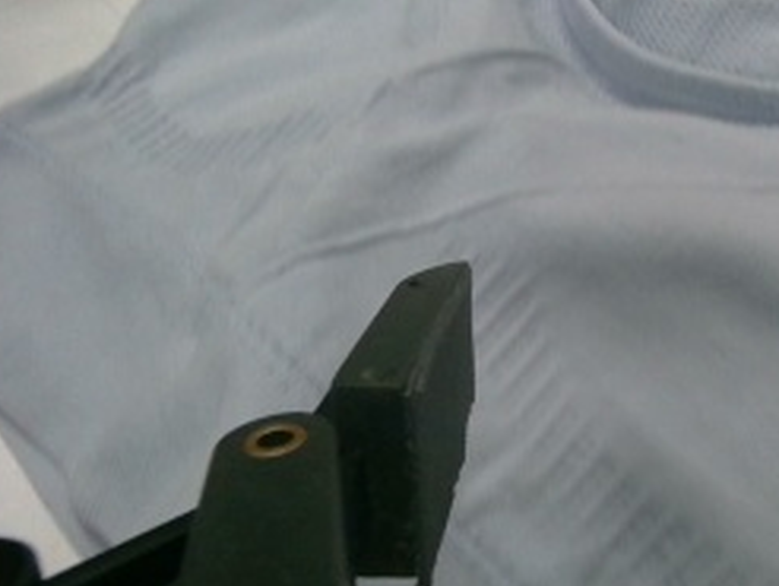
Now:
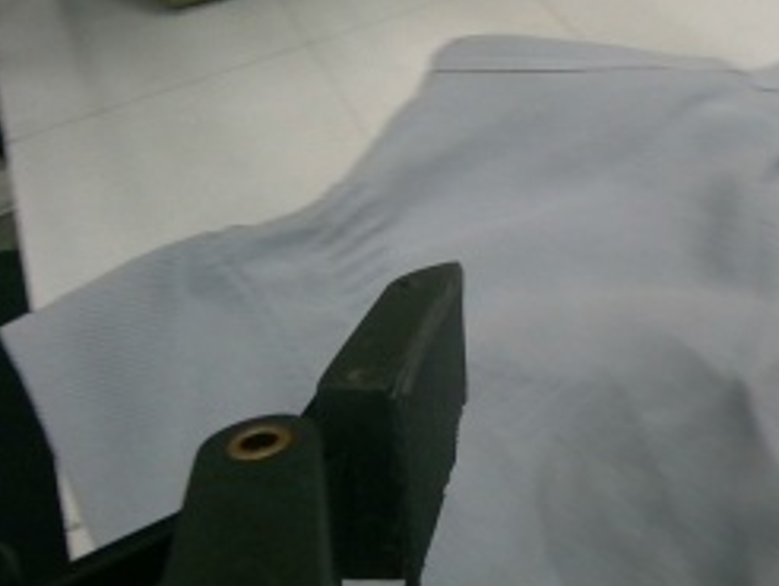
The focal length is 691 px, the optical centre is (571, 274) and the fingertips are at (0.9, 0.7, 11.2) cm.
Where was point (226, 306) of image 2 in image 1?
[13, 164]
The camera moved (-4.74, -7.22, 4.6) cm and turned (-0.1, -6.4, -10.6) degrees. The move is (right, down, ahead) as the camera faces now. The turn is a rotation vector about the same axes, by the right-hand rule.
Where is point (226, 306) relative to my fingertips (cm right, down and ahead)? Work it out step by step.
Match in image 1: (13, 164)
Lens distortion: small
With the camera's turn undone = (13, 164) rotated by (0.1, 6.4, 10.6) degrees = (157, 85)
Parallax in y = 85 - 306 = -221 px
Pixels from centre = 85 - 274 = -189 px
Depth = (focal length · move down - pixels from centre · move ahead) / parallax = (691 · (-7.22) - (-189) · 4.6) / (-221) = (-4989.02 - (-869.4)) / (-221) = -4119.62 / (-221) = 18.6 cm
Right of the camera = (x - centre x) · depth / focal length = (226 - 571) · 18.6 / 691 = -9.3 cm
Down from the camera = (y - centre y) · depth / focal length = (306 - 274) · 18.6 / 691 = 0.9 cm
From the fingertips = (right, down, depth) - fingertips = (-9.3, 0.9, 18.6) - (0.9, 0.7, 11.2) = (-10.2, 0.2, 7.4) cm
Would the fingertips close on that exact spot? no
